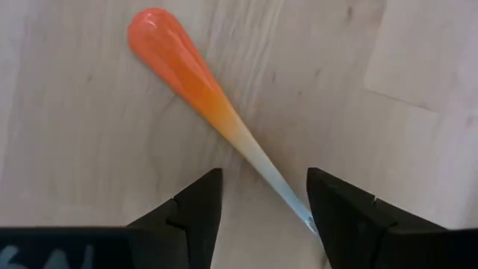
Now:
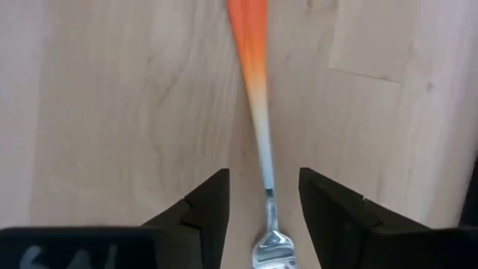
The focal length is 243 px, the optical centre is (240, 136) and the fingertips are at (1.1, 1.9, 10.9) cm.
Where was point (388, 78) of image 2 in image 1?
[426, 106]
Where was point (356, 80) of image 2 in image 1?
[391, 104]
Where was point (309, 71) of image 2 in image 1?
[340, 89]
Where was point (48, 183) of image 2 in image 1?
[17, 194]
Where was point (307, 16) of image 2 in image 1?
[346, 24]
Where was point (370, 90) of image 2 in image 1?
[406, 117]
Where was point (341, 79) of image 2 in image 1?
[375, 102]
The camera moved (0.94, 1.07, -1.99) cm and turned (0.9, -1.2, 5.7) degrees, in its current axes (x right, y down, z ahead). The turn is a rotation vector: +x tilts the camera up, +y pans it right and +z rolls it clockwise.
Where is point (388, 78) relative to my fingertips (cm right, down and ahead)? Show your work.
Match in image 1: (426, 106)
Lens distortion: small
Corrected for the turn = (426, 106) rotated by (-0.9, 1.2, -5.7) degrees = (430, 91)
Parallax in x = 430 − 388 = 42 px
Pixels from centre = 430 − 240 = 190 px
Depth = (focal length × move right − pixels from centre × move ahead) ÷ parallax = (243 × 0.94 − 190 × (-1.99)) ÷ 42 = (228.42 − (-378.1)) ÷ 42 = 606.52 ÷ 42 = 14.4 cm
Right of the camera = (x − centre x) × depth ÷ focal length = (388 − 240) × 14.4 ÷ 243 = 8.8 cm
Down from the camera = (y − centre y) × depth ÷ focal length = (78 − 136) × 14.4 ÷ 243 = -3.4 cm
Offset = (right, down, depth) − fingertips = (8.8, -3.4, 14.4) − (1.1, 1.9, 10.9) = (7.7, -5.3, 3.5) cm
Between the fingers? no
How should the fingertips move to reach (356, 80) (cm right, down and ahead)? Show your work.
Match in image 1: (391, 104)
Lens distortion: small
Corrected for the turn = (391, 104) rotated by (-0.9, 1.2, -5.7) degrees = (394, 92)
Parallax in x = 394 − 356 = 38 px
Pixels from centre = 394 − 240 = 154 px
Depth = (focal length × move right − pixels from centre × move ahead) ÷ parallax = (243 × 0.94 − 154 × (-1.99)) ÷ 38 = (228.42 − (-306.46)) ÷ 38 = 534.88 ÷ 38 = 14.1 cm
Right of the camera = (x − centre x) × depth ÷ focal length = (356 − 240) × 14.1 ÷ 243 = 6.7 cm
Down from the camera = (y − centre y) × depth ÷ focal length = (80 − 136) × 14.1 ÷ 243 = -3.2 cm
Offset = (right, down, depth) − fingertips = (6.7, -3.2, 14.1) − (1.1, 1.9, 10.9) = (5.6, -5.1, 3.2) cm
Between the fingers? no
